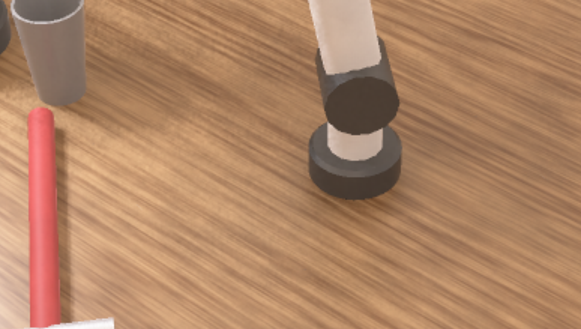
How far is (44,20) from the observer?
1.277m

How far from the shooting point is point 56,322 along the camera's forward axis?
1.051 metres

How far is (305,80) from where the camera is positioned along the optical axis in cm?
130.9

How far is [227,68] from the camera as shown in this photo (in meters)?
1.326

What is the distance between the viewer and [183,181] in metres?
1.203

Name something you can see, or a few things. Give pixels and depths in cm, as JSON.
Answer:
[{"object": "hammer", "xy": [44, 274], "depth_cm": 108.4}, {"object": "cup", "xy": [53, 39], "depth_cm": 122.3}]

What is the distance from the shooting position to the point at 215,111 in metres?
1.275
